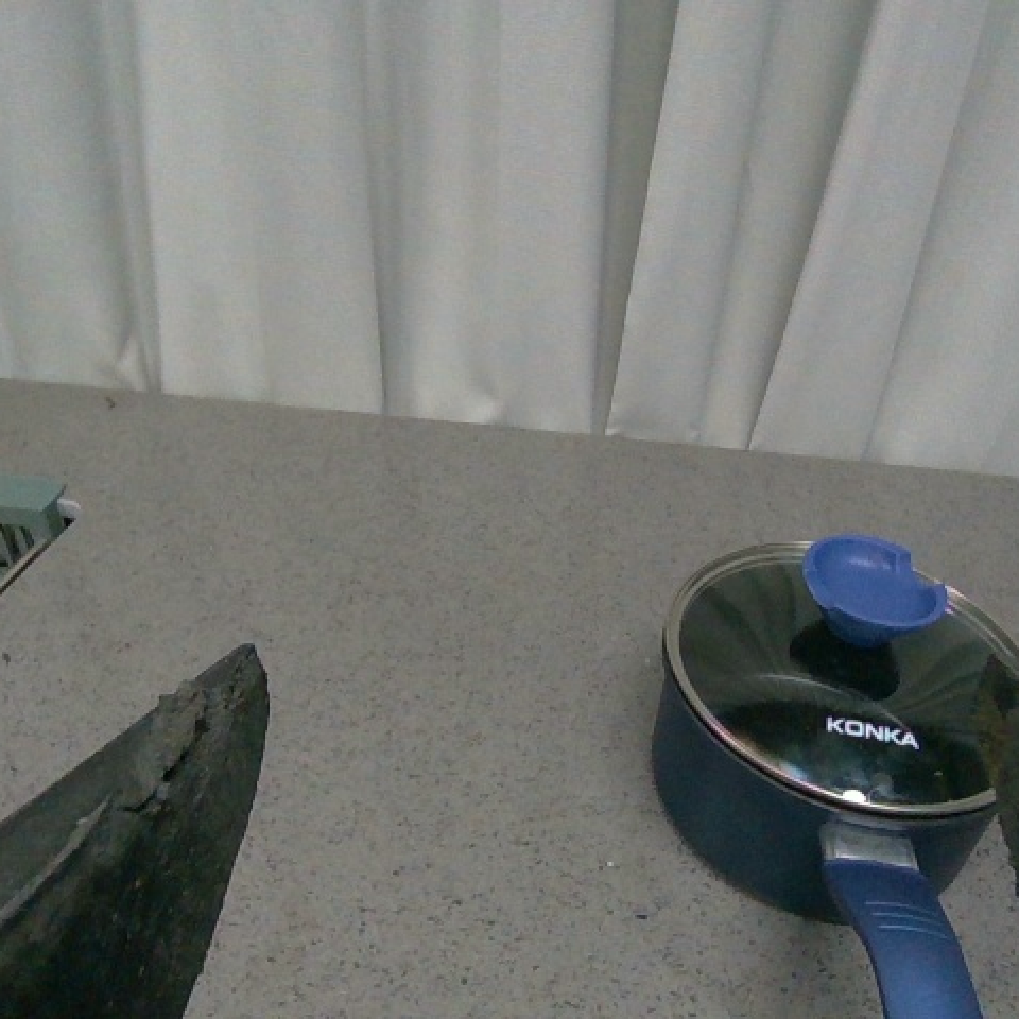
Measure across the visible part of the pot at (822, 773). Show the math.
Real span ≈ 16.5 cm
Edge pixels: (810, 915), (858, 536)
Span in the image = √((858 − 810)² + (915 − 536)²) = 382 px
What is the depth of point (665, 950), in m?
0.353
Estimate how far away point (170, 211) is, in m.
0.661
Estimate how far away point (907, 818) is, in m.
0.314
